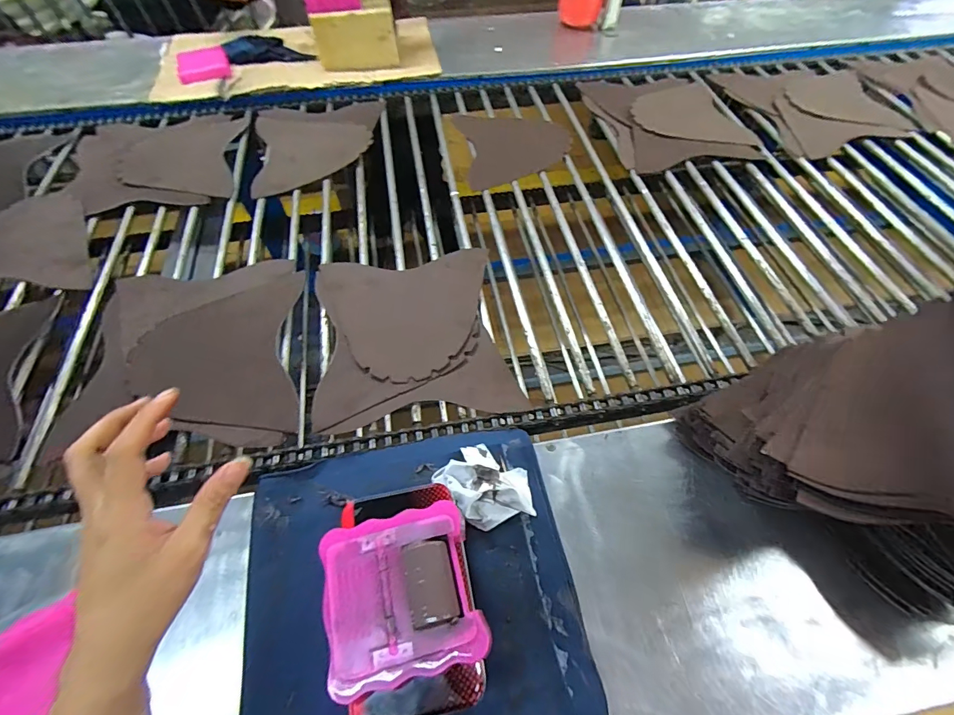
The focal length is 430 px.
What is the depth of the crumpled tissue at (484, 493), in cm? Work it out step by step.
Opposite edges: (473, 446), (533, 516)
Real span ≈ 9.7 cm
Span in pixels = sqrt((533 - 473)^2 + (516 - 446)^2) = 92 px
Depth = focal length * real span / span in pixels = 430 * 9.7 / 92 = 45.3 cm
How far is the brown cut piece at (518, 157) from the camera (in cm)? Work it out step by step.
Opposite edges: (459, 133), (568, 133)
Real span ≈ 21.9 cm
Span in pixels = 568 - 459 = 109 px
Depth = focal length * real span / span in pixels = 430 * 21.9 / 109 = 86.4 cm
